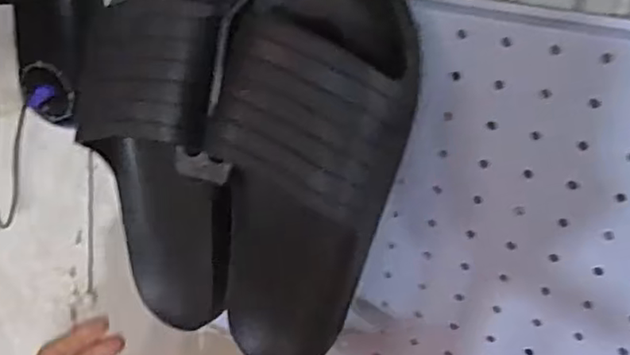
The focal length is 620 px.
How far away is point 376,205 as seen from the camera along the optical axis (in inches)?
15.34

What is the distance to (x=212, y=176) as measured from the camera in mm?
378

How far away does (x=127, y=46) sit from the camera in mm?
384

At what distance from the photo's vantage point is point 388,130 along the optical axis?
0.348 metres

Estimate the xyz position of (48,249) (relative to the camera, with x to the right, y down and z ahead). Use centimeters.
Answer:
(-36.7, 9.9, 86.4)

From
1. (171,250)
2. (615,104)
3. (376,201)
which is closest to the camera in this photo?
(615,104)

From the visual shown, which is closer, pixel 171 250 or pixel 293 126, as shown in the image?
pixel 293 126

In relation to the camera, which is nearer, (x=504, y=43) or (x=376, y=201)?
(x=504, y=43)

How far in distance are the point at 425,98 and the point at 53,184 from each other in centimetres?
59.1

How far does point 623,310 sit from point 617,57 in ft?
0.501

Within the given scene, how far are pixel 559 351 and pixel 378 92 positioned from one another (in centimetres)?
21.1

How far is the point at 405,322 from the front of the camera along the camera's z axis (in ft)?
1.468

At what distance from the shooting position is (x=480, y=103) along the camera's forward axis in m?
0.357

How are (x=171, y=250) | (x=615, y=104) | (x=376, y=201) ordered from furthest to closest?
(x=171, y=250), (x=376, y=201), (x=615, y=104)

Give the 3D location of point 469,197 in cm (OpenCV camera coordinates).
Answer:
(9.5, 1.2, 38.8)

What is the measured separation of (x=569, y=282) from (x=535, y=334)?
4.8 cm

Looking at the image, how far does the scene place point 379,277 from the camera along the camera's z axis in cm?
44.0

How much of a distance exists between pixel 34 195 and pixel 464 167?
25.48 inches

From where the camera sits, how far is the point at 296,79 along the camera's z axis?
1.082 feet

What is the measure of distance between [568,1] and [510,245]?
0.241 meters

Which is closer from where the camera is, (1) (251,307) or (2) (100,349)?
(1) (251,307)

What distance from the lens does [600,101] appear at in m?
0.328

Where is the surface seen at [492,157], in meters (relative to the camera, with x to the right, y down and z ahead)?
(0.105, -0.012, 0.370)
